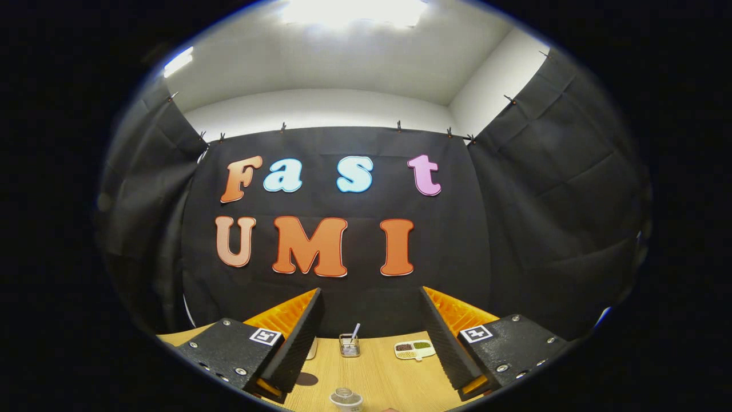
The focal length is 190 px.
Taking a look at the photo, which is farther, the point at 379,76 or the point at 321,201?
the point at 379,76

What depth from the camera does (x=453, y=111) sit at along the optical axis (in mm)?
1832

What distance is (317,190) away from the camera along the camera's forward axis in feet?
2.92

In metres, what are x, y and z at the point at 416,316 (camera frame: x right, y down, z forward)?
(0.210, 0.540, 0.715)

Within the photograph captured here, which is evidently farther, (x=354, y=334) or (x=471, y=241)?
(x=471, y=241)

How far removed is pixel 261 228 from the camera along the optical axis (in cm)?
80.1

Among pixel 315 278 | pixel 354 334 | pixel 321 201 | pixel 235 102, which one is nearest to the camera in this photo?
pixel 354 334

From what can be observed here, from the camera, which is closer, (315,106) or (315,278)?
(315,278)

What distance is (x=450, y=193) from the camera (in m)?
0.95

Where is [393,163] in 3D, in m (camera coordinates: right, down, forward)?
(0.126, -0.308, 0.983)

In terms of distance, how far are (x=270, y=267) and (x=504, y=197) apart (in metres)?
1.22

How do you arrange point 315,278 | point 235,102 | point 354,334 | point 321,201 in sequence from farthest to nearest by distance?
point 235,102, point 321,201, point 315,278, point 354,334

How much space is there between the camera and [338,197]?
0.88 meters

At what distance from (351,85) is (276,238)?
84.00 inches

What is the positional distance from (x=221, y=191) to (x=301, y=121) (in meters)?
1.07

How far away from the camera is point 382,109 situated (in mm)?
1722

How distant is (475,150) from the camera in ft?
3.42

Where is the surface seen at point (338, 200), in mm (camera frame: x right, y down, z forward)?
(-152, -69, 874)

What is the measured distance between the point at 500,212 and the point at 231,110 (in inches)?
113.00

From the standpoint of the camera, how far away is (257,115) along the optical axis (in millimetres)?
1447

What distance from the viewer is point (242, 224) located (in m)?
0.80

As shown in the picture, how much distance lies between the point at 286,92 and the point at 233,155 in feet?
4.52

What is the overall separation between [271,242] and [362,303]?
51.9 centimetres
